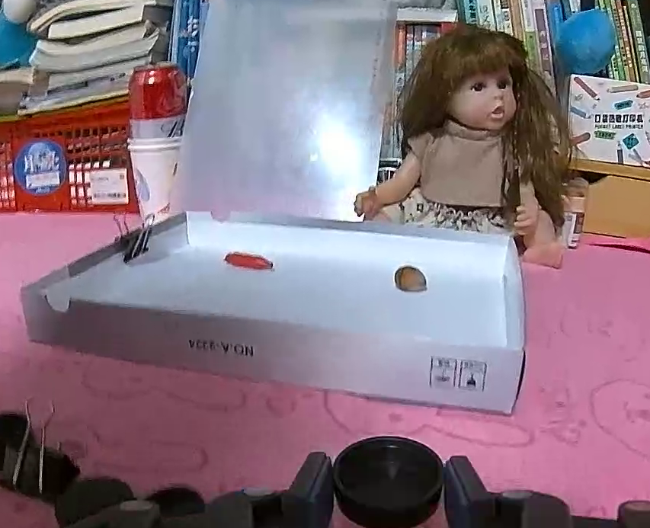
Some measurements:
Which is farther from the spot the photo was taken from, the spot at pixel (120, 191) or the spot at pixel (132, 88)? the spot at pixel (120, 191)
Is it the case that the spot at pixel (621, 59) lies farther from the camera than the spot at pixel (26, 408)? yes
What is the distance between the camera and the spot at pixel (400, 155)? 61.3 centimeters
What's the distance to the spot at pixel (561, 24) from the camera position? 60.8 centimeters
